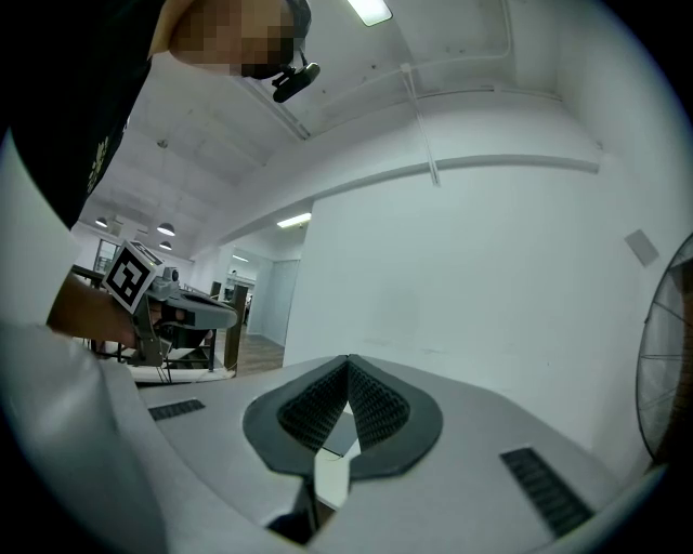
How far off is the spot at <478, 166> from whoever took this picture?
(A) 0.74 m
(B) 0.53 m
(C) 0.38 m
A
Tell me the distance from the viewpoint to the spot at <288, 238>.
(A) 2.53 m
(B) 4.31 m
B
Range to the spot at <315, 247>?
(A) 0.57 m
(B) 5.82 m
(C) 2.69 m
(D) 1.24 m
D
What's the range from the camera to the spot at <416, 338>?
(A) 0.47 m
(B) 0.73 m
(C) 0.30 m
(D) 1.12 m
B
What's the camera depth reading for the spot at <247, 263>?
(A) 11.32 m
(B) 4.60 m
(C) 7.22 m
B
